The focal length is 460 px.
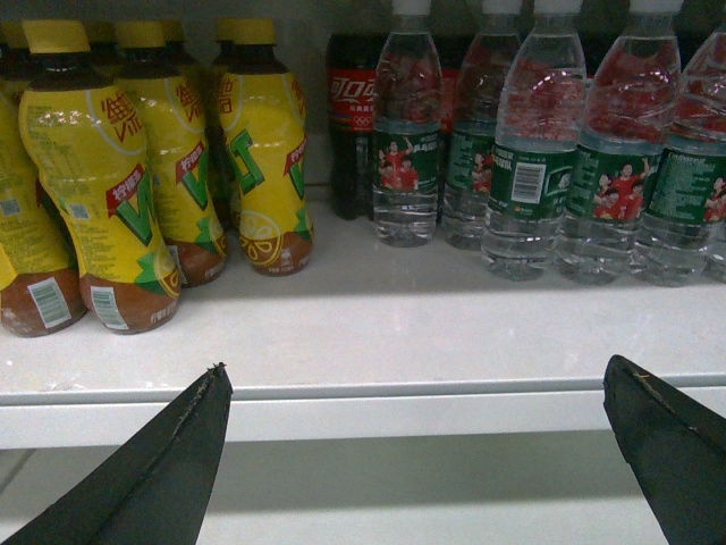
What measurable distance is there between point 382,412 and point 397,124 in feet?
0.819

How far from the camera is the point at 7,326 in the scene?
0.325m

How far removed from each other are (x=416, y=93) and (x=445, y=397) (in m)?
0.257

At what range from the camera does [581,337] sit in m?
0.337

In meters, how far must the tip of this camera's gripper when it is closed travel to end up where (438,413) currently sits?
0.206

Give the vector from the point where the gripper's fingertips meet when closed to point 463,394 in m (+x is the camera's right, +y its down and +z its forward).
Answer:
(0.050, 0.047, 0.196)

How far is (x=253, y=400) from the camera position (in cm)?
29.5

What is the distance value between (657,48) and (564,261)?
17.3 centimetres

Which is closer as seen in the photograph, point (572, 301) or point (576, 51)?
point (576, 51)

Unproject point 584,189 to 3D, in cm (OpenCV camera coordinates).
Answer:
(16.9, -7.9, 36.3)

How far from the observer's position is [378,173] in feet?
1.424

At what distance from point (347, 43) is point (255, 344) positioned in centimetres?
29.5

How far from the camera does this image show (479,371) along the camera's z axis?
306mm

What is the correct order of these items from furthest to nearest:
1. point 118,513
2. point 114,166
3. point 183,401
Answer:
1. point 114,166
2. point 183,401
3. point 118,513

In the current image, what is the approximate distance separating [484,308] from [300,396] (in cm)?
16.7

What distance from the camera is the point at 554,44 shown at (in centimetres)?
32.5

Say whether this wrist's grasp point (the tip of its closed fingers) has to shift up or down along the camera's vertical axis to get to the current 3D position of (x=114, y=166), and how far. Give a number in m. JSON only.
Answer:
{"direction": "up", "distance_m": 0.096}

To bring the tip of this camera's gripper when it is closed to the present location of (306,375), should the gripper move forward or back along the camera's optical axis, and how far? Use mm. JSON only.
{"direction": "forward", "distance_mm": 203}

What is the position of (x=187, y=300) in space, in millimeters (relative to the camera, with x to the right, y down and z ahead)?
(-154, 11, 377)

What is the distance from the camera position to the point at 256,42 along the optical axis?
32.8 cm

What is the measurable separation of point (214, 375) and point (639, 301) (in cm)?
38.0

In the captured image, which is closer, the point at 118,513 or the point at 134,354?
the point at 118,513

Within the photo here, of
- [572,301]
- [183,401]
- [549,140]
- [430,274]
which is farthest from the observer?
[430,274]

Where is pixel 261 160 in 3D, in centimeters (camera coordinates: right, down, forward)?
(-8.6, -9.7, 34.9)

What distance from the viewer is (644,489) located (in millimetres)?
89

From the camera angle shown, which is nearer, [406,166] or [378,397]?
[378,397]

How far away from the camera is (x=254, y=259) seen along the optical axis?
0.399 m
